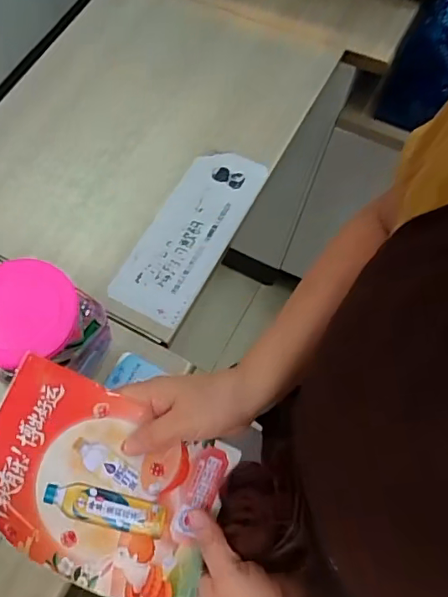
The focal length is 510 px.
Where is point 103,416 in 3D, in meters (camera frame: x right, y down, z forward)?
(-0.104, 0.101, 0.424)

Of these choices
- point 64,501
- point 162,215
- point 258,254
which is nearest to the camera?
point 64,501

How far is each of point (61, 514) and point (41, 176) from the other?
528 millimetres

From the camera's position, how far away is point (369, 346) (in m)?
0.326

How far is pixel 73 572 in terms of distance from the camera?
0.379 meters

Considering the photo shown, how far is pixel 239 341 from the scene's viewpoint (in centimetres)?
161.1

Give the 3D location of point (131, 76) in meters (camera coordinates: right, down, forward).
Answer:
(-0.157, -0.362, 0.846)

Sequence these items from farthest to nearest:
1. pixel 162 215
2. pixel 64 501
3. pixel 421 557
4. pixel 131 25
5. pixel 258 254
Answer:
pixel 258 254, pixel 131 25, pixel 162 215, pixel 64 501, pixel 421 557

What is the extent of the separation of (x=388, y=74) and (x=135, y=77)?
418 mm

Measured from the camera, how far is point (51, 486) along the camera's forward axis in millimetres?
398

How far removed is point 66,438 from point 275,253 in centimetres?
110.0

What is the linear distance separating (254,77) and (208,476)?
0.686m

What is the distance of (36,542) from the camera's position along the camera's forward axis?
1.228 feet

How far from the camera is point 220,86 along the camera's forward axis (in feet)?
2.848

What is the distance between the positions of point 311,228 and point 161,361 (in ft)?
2.759

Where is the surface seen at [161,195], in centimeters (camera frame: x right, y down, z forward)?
(-9.8, -15.3, 77.4)

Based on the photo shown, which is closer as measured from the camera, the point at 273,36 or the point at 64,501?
the point at 64,501

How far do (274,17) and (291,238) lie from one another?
0.569 m

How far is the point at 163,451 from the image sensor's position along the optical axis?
43.6cm

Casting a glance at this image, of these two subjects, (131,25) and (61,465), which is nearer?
(61,465)

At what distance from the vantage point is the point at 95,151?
30.56 inches

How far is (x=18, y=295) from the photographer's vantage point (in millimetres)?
497

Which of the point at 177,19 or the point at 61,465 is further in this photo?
the point at 177,19
